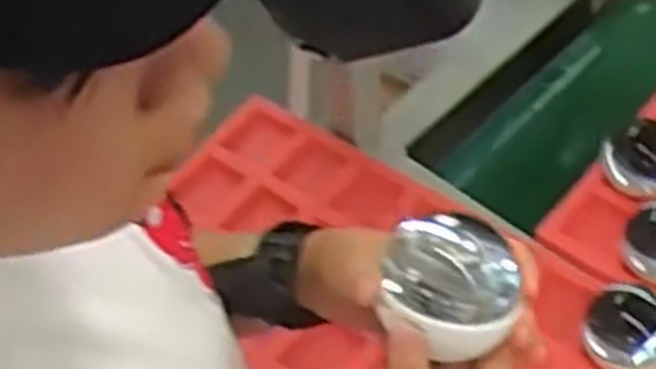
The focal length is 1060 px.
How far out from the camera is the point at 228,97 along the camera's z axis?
41.46 inches

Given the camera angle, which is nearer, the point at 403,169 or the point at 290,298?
the point at 290,298

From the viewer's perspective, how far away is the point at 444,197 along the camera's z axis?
1.055 m

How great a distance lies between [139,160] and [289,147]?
70.3cm

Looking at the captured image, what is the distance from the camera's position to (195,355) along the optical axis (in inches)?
20.42

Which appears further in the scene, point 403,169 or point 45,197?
point 403,169

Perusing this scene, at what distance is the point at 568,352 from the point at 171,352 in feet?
1.591

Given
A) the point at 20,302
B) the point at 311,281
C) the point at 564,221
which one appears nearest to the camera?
the point at 20,302

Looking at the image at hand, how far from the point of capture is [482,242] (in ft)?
1.756

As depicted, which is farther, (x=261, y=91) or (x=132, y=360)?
(x=261, y=91)

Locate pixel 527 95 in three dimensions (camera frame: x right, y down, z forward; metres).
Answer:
(0.226, -0.100, 1.200)

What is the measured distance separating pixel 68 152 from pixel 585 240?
79.5 centimetres

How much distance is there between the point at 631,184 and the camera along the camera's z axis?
996 millimetres

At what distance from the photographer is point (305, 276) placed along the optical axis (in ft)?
2.059

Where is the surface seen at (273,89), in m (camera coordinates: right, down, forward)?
(-0.056, -0.097, 1.077)

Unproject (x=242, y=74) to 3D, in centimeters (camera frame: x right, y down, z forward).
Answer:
(-8.5, -10.9, 105.1)

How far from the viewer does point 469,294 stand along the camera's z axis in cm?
52.0

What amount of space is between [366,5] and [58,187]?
0.109m

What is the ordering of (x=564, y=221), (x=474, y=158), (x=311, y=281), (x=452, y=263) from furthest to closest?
(x=474, y=158) → (x=564, y=221) → (x=311, y=281) → (x=452, y=263)

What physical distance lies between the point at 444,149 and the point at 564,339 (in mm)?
304

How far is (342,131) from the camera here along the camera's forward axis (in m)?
1.087

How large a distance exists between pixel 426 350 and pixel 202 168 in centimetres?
51.6

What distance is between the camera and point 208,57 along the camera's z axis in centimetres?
31.9
